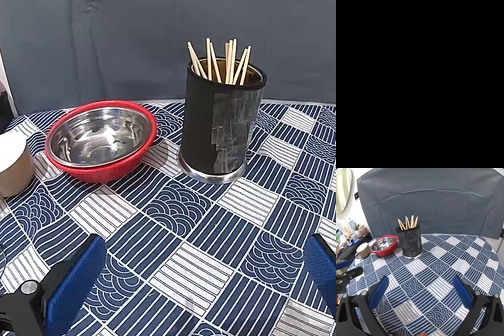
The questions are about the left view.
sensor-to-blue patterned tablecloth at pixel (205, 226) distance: 0.32 m.
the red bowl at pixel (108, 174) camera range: 0.34 m.
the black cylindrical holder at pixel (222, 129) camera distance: 0.31 m.
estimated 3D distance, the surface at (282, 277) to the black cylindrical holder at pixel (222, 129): 0.20 m.
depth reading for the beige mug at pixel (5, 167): 0.30 m.
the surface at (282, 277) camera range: 0.26 m.
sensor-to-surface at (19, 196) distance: 0.35 m.
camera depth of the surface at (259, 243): 0.29 m.
